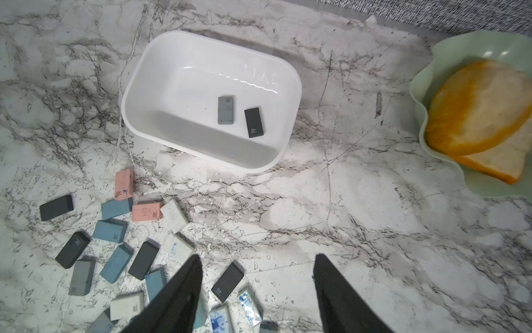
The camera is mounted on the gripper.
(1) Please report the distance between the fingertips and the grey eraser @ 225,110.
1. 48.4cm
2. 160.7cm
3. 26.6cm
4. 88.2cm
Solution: 3
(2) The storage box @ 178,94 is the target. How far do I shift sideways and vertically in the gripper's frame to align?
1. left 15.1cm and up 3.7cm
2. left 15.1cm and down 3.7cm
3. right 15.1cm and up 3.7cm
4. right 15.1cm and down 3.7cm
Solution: 1
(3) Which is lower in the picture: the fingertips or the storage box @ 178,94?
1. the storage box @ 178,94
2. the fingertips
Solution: 2
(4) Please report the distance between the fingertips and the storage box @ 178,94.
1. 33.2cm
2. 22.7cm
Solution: 1
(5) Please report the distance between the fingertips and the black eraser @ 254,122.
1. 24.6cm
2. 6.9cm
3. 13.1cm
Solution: 1
